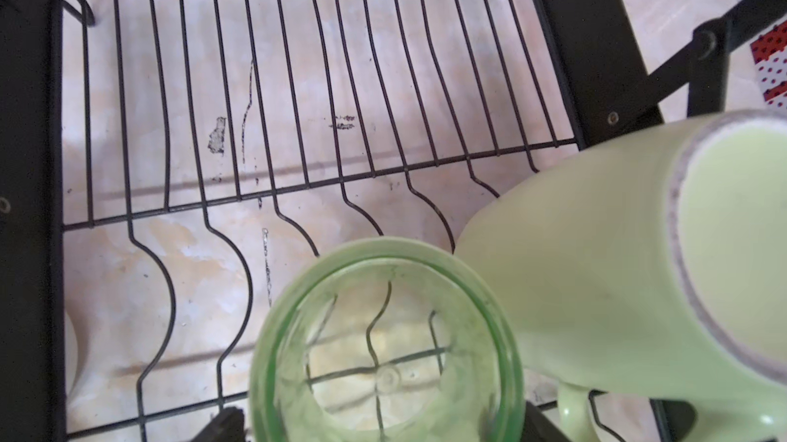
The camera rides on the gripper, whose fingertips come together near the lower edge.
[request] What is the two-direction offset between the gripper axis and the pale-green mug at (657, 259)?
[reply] Right: 61 millimeters, up: 53 millimeters.
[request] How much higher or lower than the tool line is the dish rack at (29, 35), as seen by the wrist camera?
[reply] Up: 101 millimeters.
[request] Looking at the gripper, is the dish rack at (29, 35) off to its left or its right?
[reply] Left.
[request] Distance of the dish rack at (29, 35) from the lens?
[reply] 156 millimeters.
